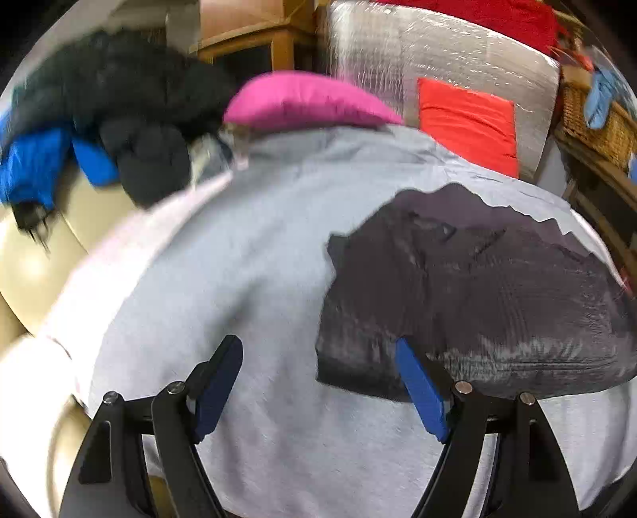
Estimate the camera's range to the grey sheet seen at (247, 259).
286 mm.
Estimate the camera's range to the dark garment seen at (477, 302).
156 mm.
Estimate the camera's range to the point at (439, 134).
638 mm.
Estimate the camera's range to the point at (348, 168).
490 mm.
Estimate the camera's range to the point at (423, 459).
138 mm.
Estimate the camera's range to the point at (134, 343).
215 mm.
